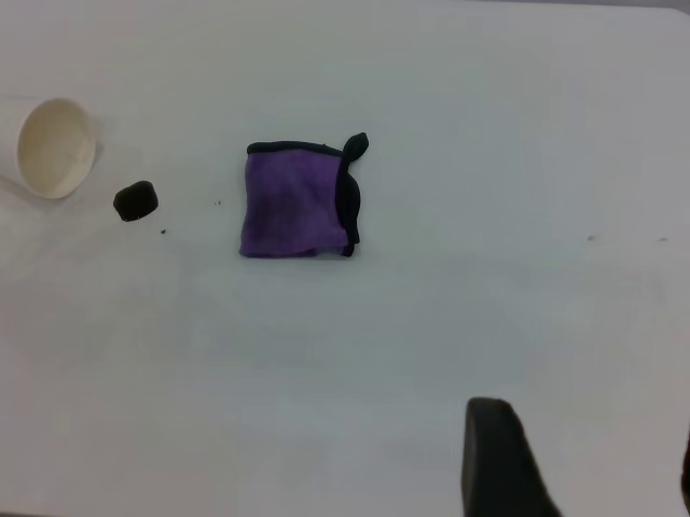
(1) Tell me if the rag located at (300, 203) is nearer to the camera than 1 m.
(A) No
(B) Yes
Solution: B
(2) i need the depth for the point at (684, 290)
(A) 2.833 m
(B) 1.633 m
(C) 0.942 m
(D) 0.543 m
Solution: D
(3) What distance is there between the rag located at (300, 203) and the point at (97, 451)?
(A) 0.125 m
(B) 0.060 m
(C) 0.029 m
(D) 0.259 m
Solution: D
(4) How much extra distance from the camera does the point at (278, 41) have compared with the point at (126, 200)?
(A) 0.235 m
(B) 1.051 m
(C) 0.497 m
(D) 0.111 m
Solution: D
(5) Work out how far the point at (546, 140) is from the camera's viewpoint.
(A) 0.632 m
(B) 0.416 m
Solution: A
